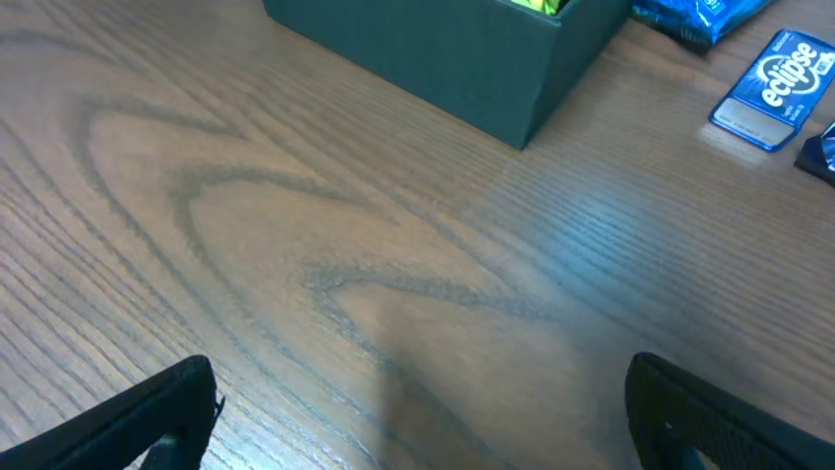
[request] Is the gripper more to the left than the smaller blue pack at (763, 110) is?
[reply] yes
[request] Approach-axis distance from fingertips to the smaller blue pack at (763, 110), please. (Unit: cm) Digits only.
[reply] 15.9
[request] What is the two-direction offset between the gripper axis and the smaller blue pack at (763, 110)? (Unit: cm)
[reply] 18.5 to the right and 3.8 up
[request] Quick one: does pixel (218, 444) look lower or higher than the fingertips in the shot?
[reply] lower
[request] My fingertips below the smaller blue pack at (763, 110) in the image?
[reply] yes
